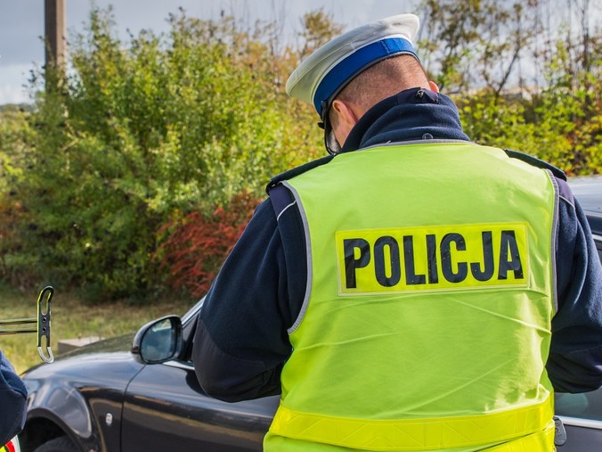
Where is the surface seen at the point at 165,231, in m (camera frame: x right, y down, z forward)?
(-1.40, 0.06, 9.35)

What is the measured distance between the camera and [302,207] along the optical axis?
1.84 m

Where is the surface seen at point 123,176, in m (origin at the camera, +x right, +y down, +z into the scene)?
(-1.89, -0.53, 9.65)

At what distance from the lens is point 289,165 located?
30.2 feet

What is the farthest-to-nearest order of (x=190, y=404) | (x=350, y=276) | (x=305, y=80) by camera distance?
(x=190, y=404)
(x=305, y=80)
(x=350, y=276)

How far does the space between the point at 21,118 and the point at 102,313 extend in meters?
3.17

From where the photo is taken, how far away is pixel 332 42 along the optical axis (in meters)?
2.03

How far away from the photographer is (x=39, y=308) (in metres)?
2.07

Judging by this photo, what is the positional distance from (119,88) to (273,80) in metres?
2.48

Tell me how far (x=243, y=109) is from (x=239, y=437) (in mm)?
6666

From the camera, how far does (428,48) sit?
9.52m

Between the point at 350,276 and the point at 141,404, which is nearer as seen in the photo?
the point at 350,276

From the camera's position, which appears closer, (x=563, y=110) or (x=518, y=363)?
(x=518, y=363)

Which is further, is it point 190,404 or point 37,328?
point 190,404

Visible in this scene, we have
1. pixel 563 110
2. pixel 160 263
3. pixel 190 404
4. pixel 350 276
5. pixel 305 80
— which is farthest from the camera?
pixel 160 263

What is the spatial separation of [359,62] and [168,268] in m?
7.87

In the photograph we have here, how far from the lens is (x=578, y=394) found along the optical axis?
8.26 ft

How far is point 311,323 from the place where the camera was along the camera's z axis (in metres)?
1.84

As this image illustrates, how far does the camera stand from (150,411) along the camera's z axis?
11.2ft

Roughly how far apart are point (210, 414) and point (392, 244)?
1574mm

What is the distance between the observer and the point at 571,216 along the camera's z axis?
1.99 m

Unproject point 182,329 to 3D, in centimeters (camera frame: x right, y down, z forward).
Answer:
(-41, 36, 314)

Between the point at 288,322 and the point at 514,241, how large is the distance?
48cm
